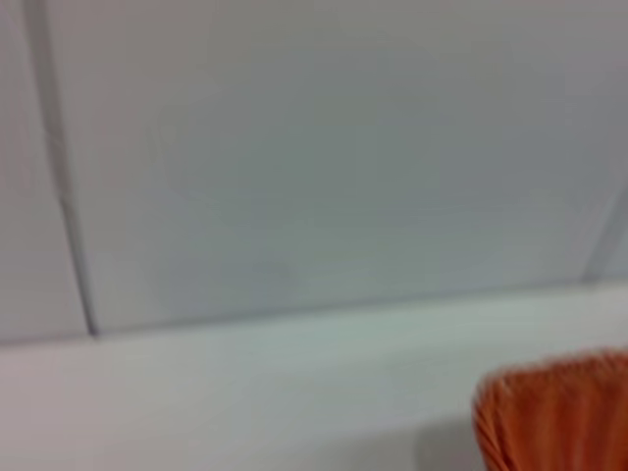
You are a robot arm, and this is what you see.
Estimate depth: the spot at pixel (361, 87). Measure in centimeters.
~41.4cm

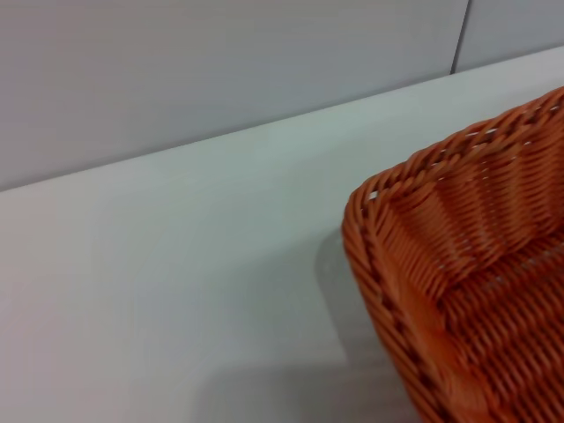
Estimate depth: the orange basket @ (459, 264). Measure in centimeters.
~32.1cm

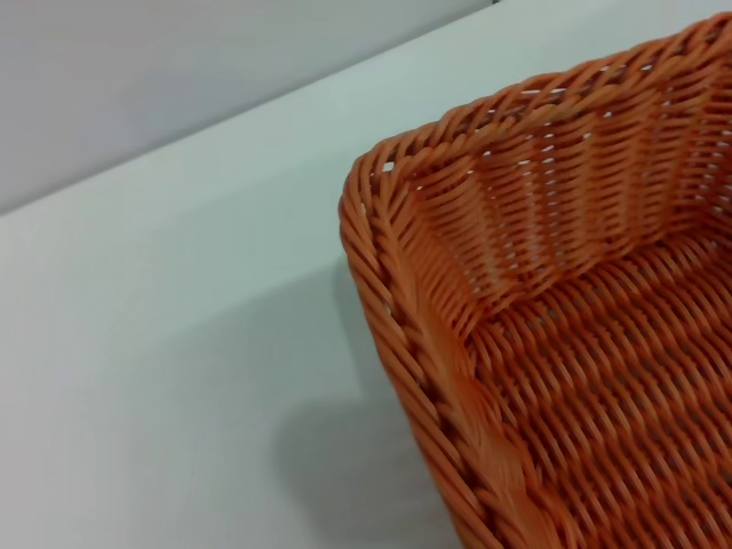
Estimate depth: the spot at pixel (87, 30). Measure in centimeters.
~33.9cm

